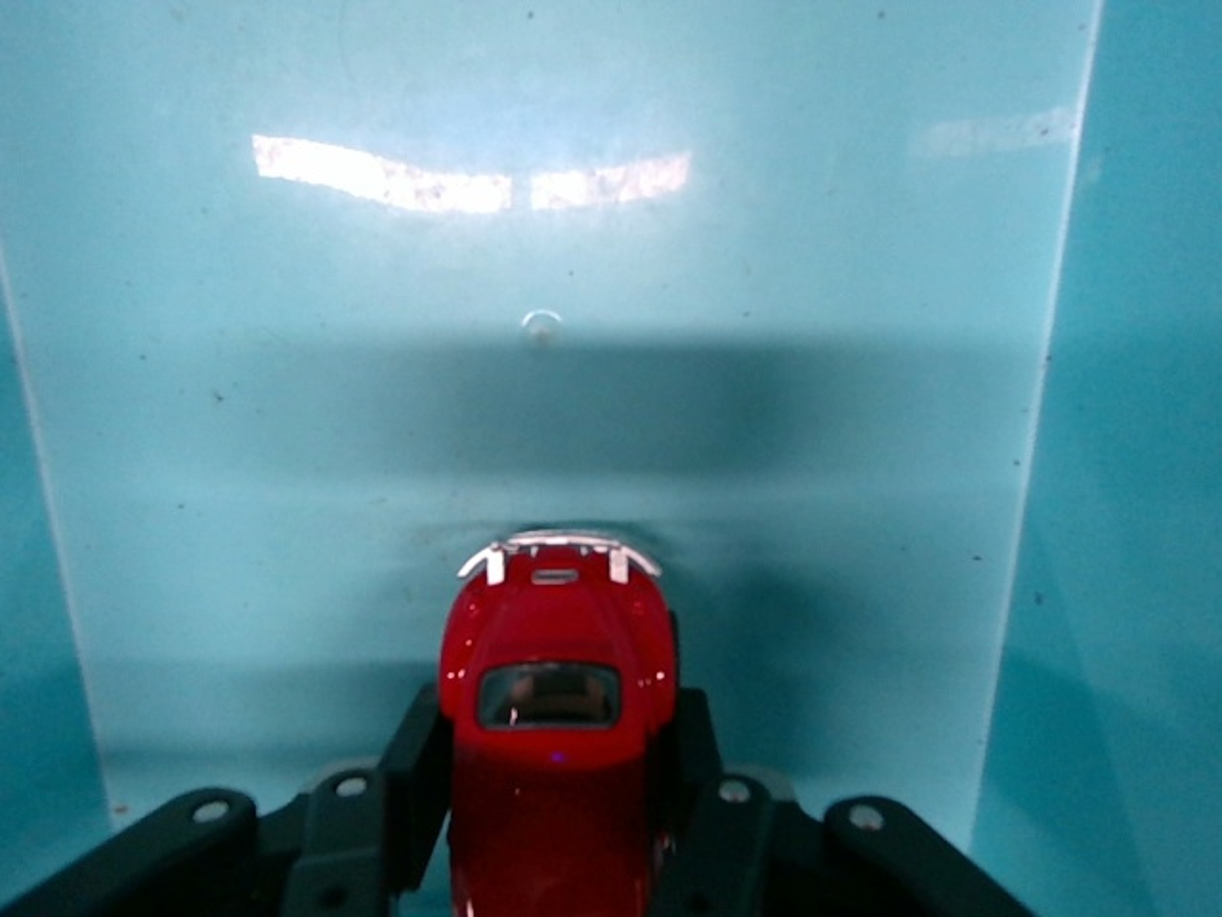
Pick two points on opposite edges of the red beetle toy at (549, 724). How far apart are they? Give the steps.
Real size ≈ 3.8 cm
Opposite edges: (453, 724), (669, 724)
Apparent size = 669 − 453 = 216 px
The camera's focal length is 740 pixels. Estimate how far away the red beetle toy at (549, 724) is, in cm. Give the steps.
Depth = focal length × real size / apparent size = 740 × 3.8 / 216 = 13.0 cm
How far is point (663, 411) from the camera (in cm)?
16.0
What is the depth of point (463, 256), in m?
0.15
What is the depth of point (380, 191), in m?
0.15
